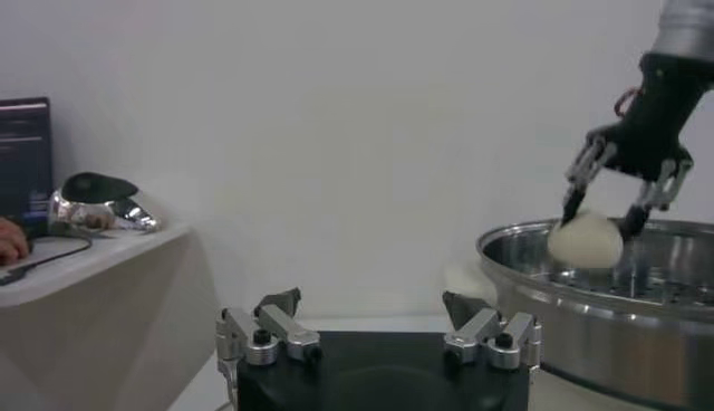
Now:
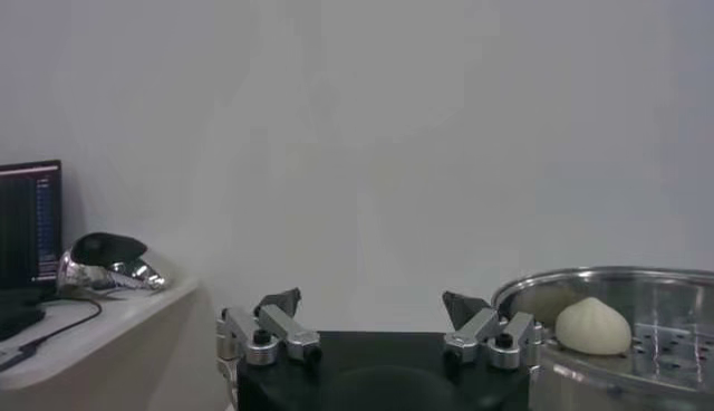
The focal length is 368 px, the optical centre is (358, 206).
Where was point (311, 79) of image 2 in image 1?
[309, 22]
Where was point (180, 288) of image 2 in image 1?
[172, 231]
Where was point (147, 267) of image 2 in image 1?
[139, 208]
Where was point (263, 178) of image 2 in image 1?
[257, 123]
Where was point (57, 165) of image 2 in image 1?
[45, 103]
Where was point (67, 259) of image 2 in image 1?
[58, 199]
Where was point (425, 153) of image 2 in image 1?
[421, 104]
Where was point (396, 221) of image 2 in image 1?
[389, 173]
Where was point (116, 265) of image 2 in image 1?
[107, 204]
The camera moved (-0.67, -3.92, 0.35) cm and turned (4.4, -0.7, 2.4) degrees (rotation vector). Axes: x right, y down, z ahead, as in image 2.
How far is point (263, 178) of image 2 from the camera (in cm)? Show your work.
In image 1: (257, 123)
Lens distortion: small
With the camera's turn undone = (257, 123) rotated by (-4.4, 0.7, -2.4) degrees = (260, 157)
Disparity in y = 157 − 178 = -21 px
Pixels from centre = 157 − 206 = -49 px
Depth = (focal length × move down − pixels from centre × move ahead) / disparity = (368 × (-3.92) − (-49) × 0.35) / (-21) = (-1442.56 − (-17.15)) / (-21) = -1425.41 / (-21) = 67.9 cm
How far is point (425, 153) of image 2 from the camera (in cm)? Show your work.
In image 1: (421, 104)
Lens distortion: small
With the camera's turn undone = (421, 104) rotated by (-4.4, 0.7, -2.4) degrees = (421, 131)
Disparity in y = 131 − 153 = -22 px
Pixels from centre = 131 − 206 = -75 px
Depth = (focal length × move down − pixels from centre × move ahead) / disparity = (368 × (-3.92) − (-75) × 0.35) / (-22) = (-1442.56 − (-26.25)) / (-22) = -1416.31 / (-22) = 64.4 cm
